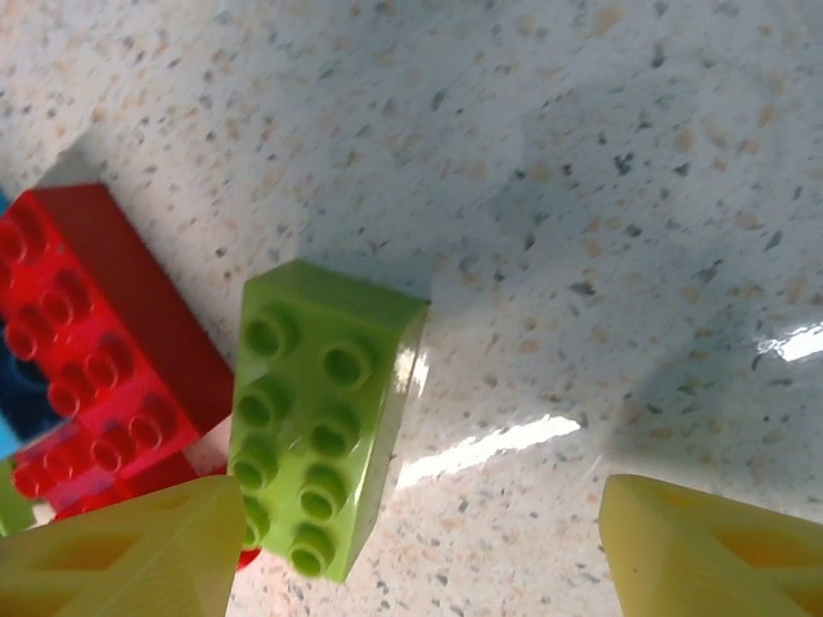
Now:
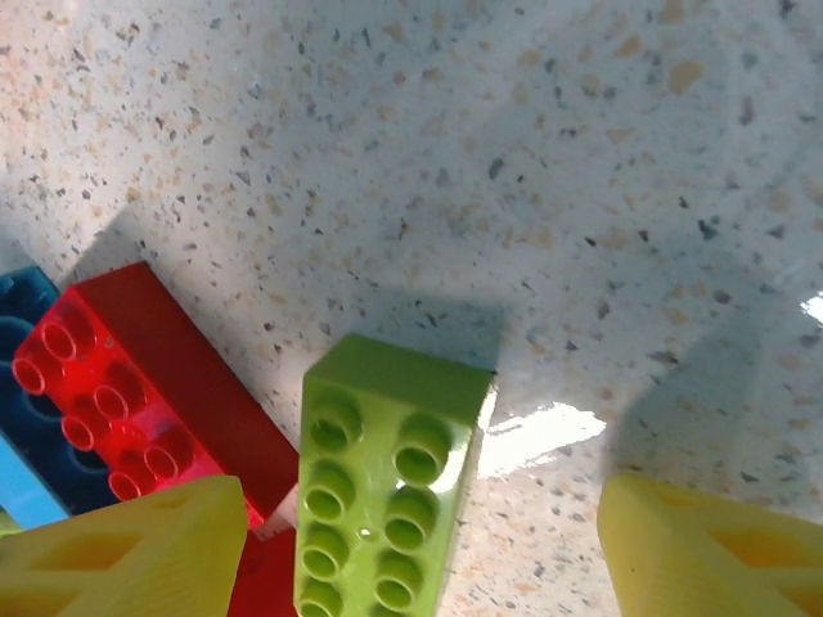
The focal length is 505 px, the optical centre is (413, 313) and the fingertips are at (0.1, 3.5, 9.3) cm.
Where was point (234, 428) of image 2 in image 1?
[178, 349]
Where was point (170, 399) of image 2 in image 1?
[116, 309]
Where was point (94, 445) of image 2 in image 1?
[36, 355]
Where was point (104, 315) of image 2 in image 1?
[57, 222]
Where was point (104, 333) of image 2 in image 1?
[56, 239]
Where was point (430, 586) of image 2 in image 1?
[351, 502]
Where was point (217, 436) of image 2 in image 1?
[162, 356]
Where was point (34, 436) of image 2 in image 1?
out of view
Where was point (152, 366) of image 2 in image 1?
[101, 277]
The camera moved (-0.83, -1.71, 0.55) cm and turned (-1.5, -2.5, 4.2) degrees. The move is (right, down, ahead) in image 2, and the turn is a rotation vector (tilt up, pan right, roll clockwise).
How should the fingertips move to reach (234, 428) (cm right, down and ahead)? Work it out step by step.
Match in image 1: (178, 349)
Lens distortion: small
With the camera's turn undone = (178, 349) rotated by (1.5, 2.5, -4.2) degrees = (207, 351)
Parallax in y = 351 - 428 = -77 px
Pixels from centre = 351 - 313 = 38 px
Depth = (focal length * move down - pixels from centre * move ahead) / parallax = (505 * (-1.71) - 38 * 0.55) / (-77) = (-863.55 - 20.9) / (-77) = -884.45 / (-77) = 11.5 cm
Right of the camera = (x - centre x) * depth / focal length = (234 - 413) * 11.5 / 505 = -4.1 cm
Down from the camera = (y - centre y) * depth / focal length = (428 - 313) * 11.5 / 505 = 2.6 cm
From the fingertips = (right, down, depth) - fingertips = (-4.1, 2.6, 11.5) - (0.1, 3.5, 9.3) = (-4.2, -0.9, 2.2) cm
Would closing now pinch that exact spot? no
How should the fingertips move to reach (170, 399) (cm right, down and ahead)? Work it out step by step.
Match in image 1: (116, 309)
Lens distortion: small
With the camera's turn undone = (116, 309) rotated by (1.5, 2.5, -4.2) degrees = (145, 316)
Parallax in y = 316 - 399 = -83 px
Pixels from centre = 316 - 313 = 3 px
Depth = (focal length * move down - pixels from centre * move ahead) / parallax = (505 * (-1.71) - 3 * 0.55) / (-83) = (-863.55 - 1.65) / (-83) = -865.2 / (-83) = 10.4 cm
Right of the camera = (x - centre x) * depth / focal length = (170 - 413) * 10.4 / 505 = -5.0 cm
Down from the camera = (y - centre y) * depth / focal length = (399 - 313) * 10.4 / 505 = 1.8 cm
From the fingertips = (right, down, depth) - fingertips = (-5.0, 1.8, 10.4) - (0.1, 3.5, 9.3) = (-5.1, -1.7, 1.1) cm
Would closing now pinch that exact spot? no
